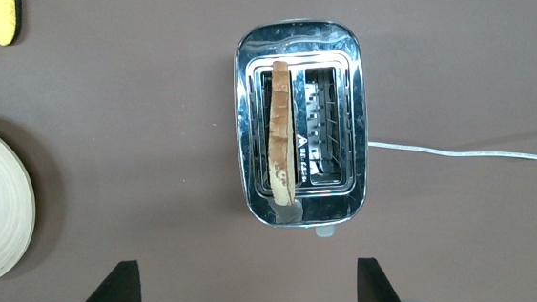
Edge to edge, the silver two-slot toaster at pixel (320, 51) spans 15.5 centimeters.
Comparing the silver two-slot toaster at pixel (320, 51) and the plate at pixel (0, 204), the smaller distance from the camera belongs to the silver two-slot toaster.
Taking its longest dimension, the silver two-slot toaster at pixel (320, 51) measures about 25.0 centimeters.
